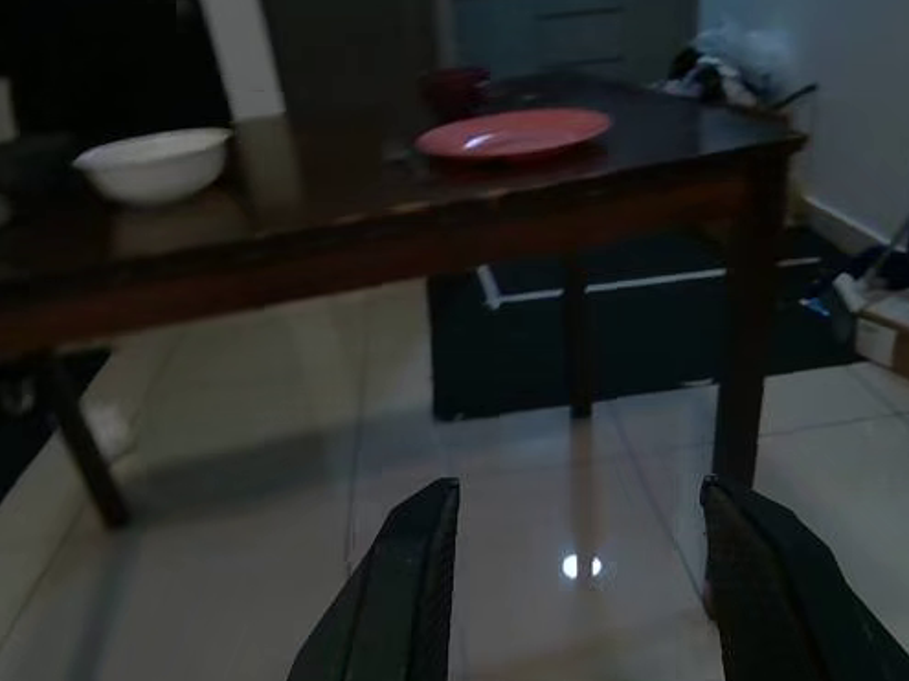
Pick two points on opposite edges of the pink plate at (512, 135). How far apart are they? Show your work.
Actual span ≈ 20.0 cm
Edge pixels: (418, 147), (611, 123)
Span in the image = sqrt((611 - 418)^2 + (147 - 123)^2) = 194 px
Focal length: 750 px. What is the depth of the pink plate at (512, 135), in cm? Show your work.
Distance = focal length * actual span / span in the image = 750 * 20.0 / 194 = 77.3 cm
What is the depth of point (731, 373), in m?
0.831
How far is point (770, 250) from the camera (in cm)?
75.8
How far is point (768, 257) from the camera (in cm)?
76.2
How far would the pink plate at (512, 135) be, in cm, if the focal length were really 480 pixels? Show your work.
Distance = focal length * actual span / span in the image = 480 * 20.0 / 194 = 49.5 cm
